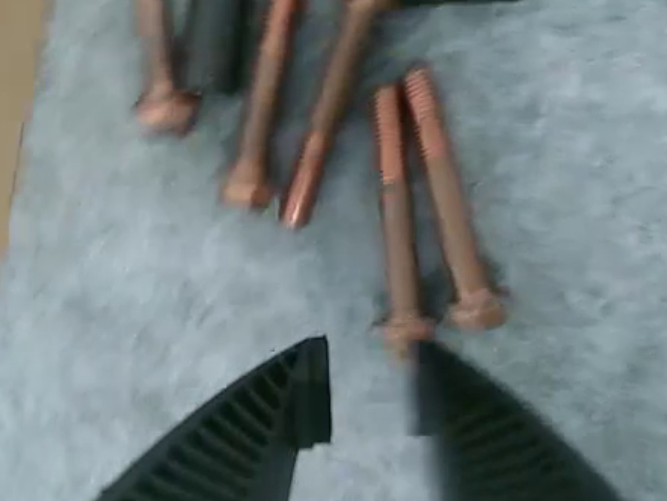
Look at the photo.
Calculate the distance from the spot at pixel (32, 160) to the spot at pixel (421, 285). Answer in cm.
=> approx 13.3 cm
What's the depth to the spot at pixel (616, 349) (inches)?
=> Maybe 7.6 in.
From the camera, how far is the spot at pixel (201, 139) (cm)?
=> About 21.3 cm from the camera.
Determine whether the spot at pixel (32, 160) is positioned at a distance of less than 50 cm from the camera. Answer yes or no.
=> Yes.
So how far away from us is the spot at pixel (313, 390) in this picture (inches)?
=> 4.7 in.
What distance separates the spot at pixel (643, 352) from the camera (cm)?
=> 19.1 cm, roughly.
